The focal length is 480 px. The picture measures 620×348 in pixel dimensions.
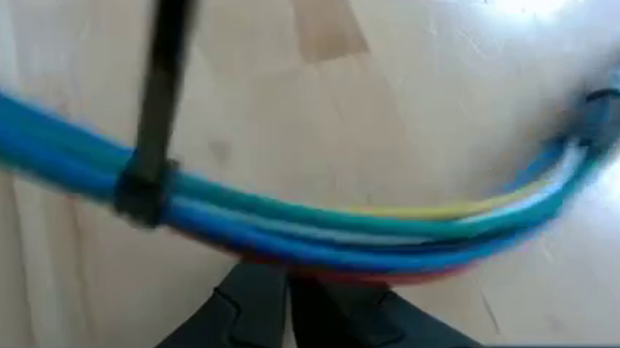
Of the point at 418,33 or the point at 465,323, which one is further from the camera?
the point at 418,33

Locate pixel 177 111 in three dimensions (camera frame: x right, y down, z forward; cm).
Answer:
(-3.1, -1.5, 10.8)

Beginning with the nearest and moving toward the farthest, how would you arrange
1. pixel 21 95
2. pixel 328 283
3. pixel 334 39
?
pixel 328 283
pixel 21 95
pixel 334 39

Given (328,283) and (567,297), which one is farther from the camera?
(567,297)

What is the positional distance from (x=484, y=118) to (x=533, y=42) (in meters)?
0.03

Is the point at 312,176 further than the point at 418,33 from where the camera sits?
No

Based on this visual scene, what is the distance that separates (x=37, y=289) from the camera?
0.09 m

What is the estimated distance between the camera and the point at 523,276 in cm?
11.2

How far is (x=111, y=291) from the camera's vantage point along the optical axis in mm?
90

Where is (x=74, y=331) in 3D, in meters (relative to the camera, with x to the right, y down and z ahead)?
(-0.045, 0.030, 0.086)

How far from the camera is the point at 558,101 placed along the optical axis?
131 mm

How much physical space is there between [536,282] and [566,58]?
0.06 m

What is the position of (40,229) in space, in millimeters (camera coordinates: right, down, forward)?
(-55, 11, 91)

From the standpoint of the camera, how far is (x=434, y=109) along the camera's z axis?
0.12 m

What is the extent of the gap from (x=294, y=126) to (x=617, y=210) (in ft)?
0.26

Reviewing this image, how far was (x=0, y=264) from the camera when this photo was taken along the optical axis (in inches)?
3.43

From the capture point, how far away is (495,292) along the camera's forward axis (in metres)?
0.11

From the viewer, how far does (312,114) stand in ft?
0.38

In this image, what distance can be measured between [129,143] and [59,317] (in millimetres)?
39

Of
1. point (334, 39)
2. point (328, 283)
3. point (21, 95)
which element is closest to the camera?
point (328, 283)

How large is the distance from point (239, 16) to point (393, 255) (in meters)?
0.07

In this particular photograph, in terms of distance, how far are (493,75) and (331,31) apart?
0.04 m

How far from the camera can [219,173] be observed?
0.344 ft
